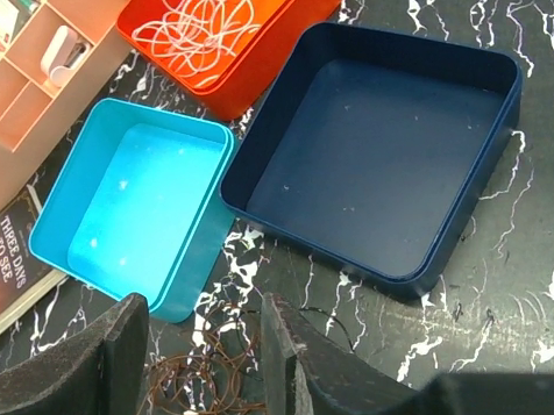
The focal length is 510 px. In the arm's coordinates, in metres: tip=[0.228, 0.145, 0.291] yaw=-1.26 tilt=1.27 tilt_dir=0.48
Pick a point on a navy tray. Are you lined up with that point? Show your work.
Navy tray: pixel (373, 147)
Going straight down, the gripper lands at: (388, 380)
Error right in the picture ≈ 0.011 m (measured parallel to the ground, though from here the point appears left of the landing spot)
Error up in the picture ≈ 0.196 m
Picture right, in the arm's axes = (cos(yaw), sin(yaw)) = (cos(-1.26), sin(-1.26)) = (0.306, -0.952)
Picture up, in the arm's axes = (-sin(yaw), cos(yaw)) = (0.952, 0.306)
Move = error right × picture right + error up × picture up = 0.011 × (0.306, -0.952) + 0.196 × (0.952, 0.306) = (0.190, 0.050) m
Goal = tip + move = (0.228, 0.145) + (0.190, 0.050) = (0.418, 0.195) m
Distance to move = √(0.190² + 0.050²) = 0.196 m
Lined up (within 0.02 m)? 0.196 ≥ 0.02, so no
